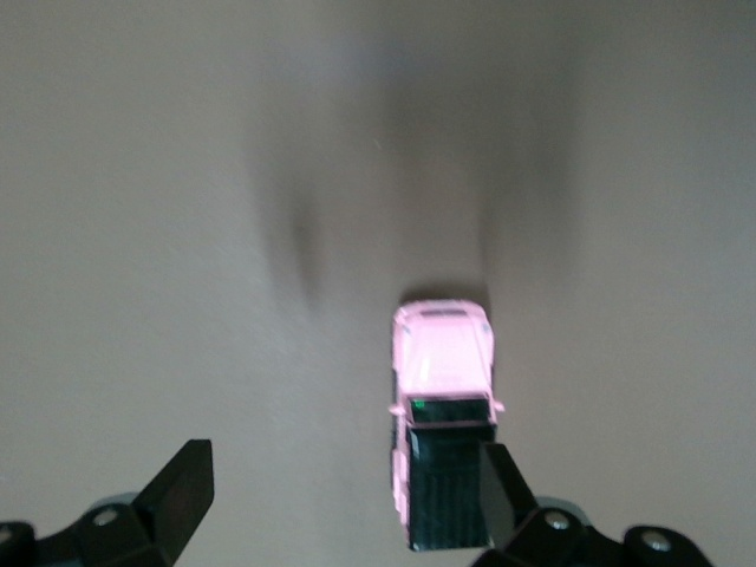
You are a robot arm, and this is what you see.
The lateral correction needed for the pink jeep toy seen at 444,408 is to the right.
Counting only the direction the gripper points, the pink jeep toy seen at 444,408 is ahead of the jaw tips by 5.6cm.
